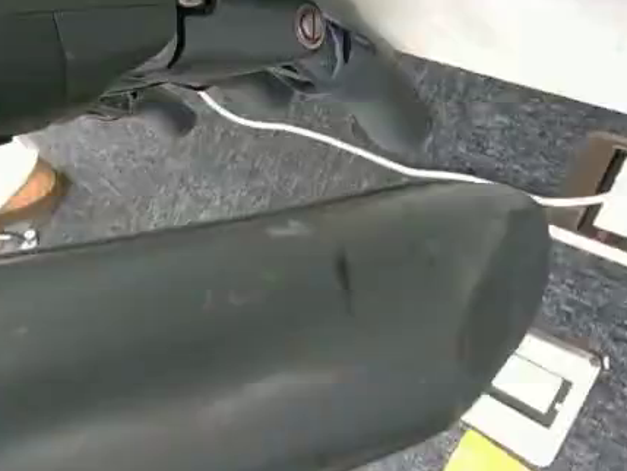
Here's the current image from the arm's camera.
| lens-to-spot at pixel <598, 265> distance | 636 millimetres |
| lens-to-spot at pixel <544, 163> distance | 685 millimetres |
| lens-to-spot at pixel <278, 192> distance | 852 millimetres |
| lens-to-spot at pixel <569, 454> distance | 605 millimetres |
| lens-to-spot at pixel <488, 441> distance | 646 millimetres |
